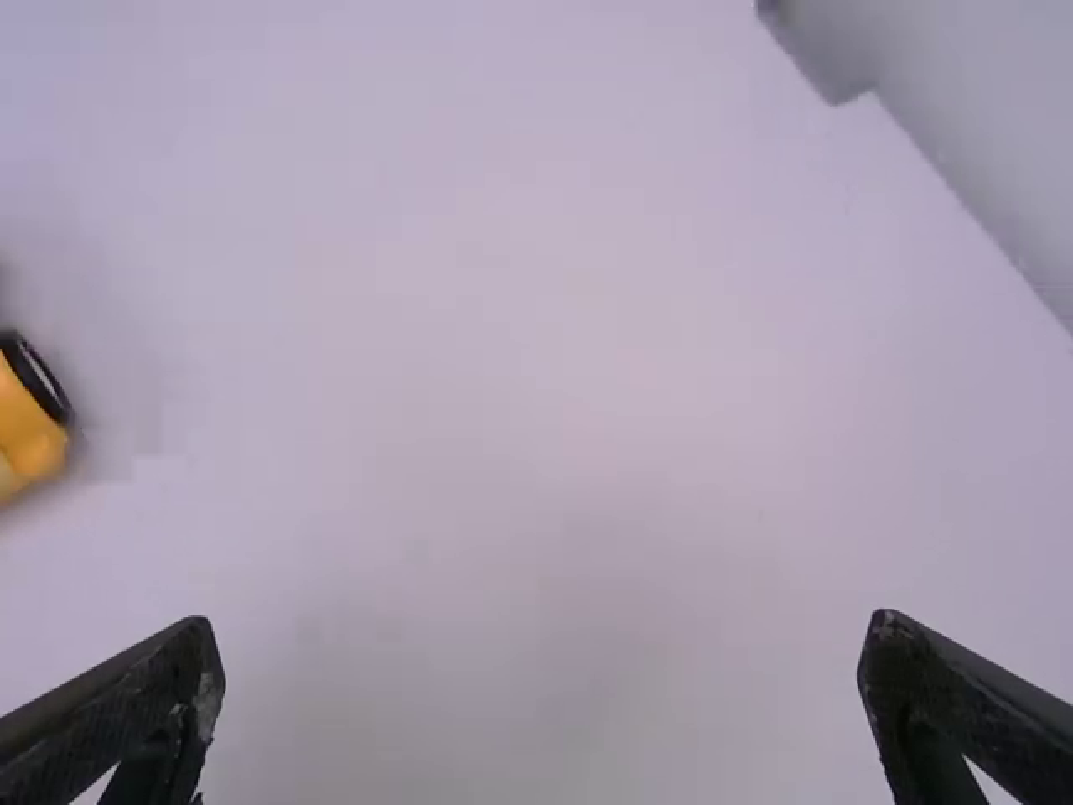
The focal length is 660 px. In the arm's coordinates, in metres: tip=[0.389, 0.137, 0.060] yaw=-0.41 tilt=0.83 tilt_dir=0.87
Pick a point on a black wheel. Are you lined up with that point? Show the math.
Black wheel: at (34, 373)
Spot straight below the gripper: (442, 647)
Gap right in the picture ≈ -0.105 m
Gap up in the picture ≈ 0.062 m
Picture right, in the arm's axes = (cos(yaw), sin(yaw)) = (cos(-0.41), sin(-0.41)) = (0.917, -0.399)
Picture up, in the arm's axes = (-sin(yaw), cos(yaw)) = (0.399, 0.917)
Move = gap right × picture right + gap up × picture up = -0.105 × (0.917, -0.399) + 0.062 × (0.399, 0.917) = (-0.072, 0.099) m
New position = tip + move = (0.389, 0.137) + (-0.072, 0.099) = (0.317, 0.236) m
Length of the move = √((-0.072)² + 0.099²) = 0.122 m
Lined up (within 0.02 m)? 0.122 ≥ 0.02, so no
